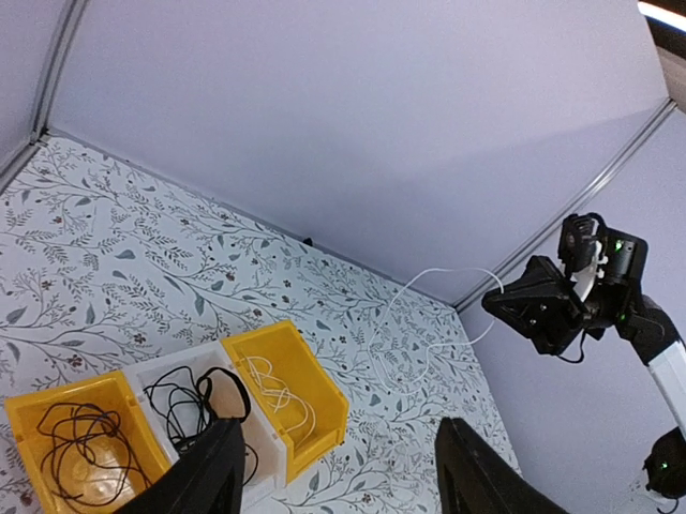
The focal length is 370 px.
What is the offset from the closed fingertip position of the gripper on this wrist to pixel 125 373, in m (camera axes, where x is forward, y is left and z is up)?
(0.193, 0.198, -0.061)

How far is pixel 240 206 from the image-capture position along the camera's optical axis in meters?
0.732

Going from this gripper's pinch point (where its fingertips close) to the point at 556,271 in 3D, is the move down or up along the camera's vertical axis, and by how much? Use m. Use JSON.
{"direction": "up", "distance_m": 0.031}

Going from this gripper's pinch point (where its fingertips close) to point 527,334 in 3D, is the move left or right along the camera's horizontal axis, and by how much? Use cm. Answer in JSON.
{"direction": "right", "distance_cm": 19.9}

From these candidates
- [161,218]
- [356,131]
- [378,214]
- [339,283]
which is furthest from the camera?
[378,214]

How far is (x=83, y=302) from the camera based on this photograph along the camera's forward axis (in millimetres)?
372

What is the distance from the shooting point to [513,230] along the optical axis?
932 millimetres

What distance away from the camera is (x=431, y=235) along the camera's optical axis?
34.85 inches

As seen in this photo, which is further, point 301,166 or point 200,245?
point 301,166

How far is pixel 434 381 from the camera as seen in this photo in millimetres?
737

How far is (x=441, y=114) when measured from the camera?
664 mm

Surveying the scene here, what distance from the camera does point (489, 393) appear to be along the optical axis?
849mm

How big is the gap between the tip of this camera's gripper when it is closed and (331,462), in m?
0.429

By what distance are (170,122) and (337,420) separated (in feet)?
1.835

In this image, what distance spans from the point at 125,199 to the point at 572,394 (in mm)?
1045

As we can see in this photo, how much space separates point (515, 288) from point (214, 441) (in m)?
0.331

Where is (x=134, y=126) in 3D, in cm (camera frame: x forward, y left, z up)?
(56.7, 37.3, 22.8)

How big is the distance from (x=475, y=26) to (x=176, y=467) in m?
0.717

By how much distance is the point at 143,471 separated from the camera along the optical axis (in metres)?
0.267

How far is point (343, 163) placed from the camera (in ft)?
2.319

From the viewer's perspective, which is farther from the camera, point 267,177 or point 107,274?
point 267,177

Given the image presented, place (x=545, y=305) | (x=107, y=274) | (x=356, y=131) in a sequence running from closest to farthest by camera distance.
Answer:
(x=545, y=305) < (x=107, y=274) < (x=356, y=131)

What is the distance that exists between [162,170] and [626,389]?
1.113m

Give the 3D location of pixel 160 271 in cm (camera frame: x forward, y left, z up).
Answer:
(48.8, 26.1, -2.8)

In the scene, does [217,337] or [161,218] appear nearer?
[217,337]

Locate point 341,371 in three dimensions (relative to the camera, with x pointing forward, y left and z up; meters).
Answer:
(0.590, -0.003, -0.200)

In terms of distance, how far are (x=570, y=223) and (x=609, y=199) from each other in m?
0.749
